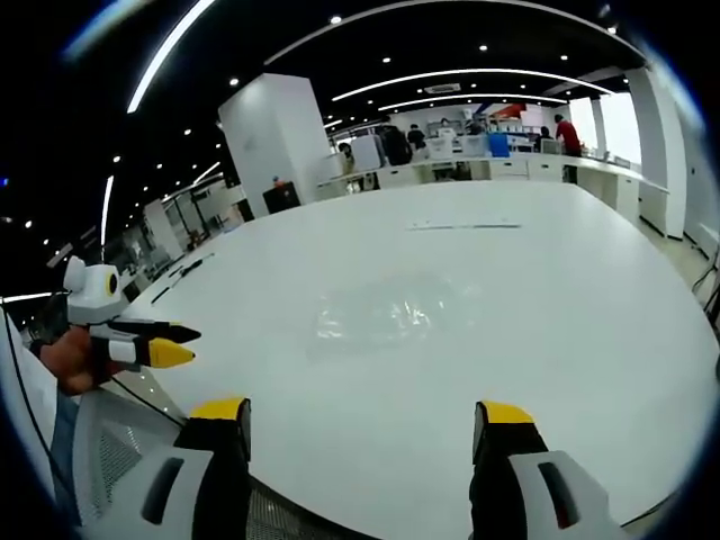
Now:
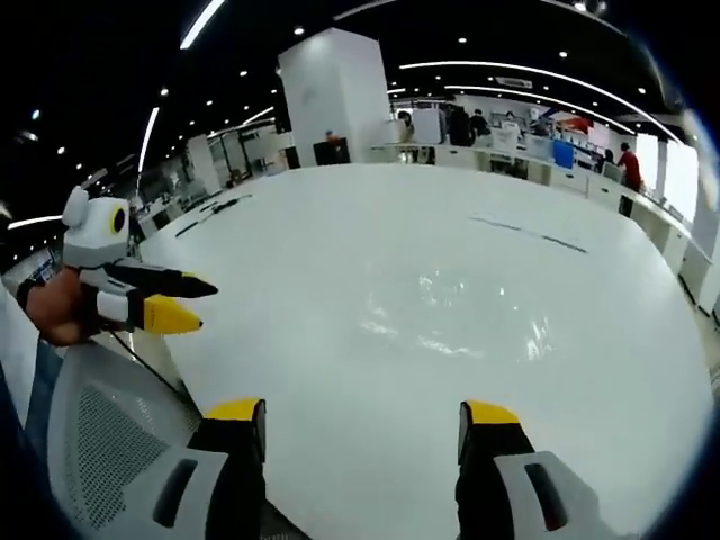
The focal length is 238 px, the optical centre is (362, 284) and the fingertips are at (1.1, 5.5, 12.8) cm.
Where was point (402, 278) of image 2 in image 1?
[362, 295]
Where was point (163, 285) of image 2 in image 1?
[158, 332]
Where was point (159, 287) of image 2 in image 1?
[155, 333]
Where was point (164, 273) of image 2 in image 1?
[155, 324]
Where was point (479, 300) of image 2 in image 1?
[439, 299]
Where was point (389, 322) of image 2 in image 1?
[359, 335]
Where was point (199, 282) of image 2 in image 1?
[185, 329]
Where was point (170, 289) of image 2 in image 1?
[164, 334]
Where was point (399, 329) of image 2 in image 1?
[369, 339]
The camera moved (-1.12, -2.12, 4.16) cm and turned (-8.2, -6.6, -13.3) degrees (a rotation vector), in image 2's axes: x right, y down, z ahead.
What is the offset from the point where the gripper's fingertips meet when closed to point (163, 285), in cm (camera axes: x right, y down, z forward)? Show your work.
Same point in image 1: (158, 332)
Lens distortion: too large to triangulate
Depth ~ 18.3 cm
Right of the camera ~ -20.6 cm
Down from the camera ~ 0.0 cm
From the fingertips = (right, down, depth) - fingertips = (-20.6, 0.0, 18.3) - (1.1, 5.5, 12.8) = (-21.7, -5.5, 5.5) cm
Would the fingertips close on that exact spot? no
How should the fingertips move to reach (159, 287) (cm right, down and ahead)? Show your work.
Same point in image 1: (155, 333)
Lens distortion: too large to triangulate
Depth ~ 18.0 cm
Right of the camera ~ -21.1 cm
Down from the camera ~ 0.3 cm
From the fingertips = (right, down, depth) - fingertips = (-21.1, 0.3, 18.0) - (1.1, 5.5, 12.8) = (-22.2, -5.2, 5.2) cm
Would the fingertips close on that exact spot? no
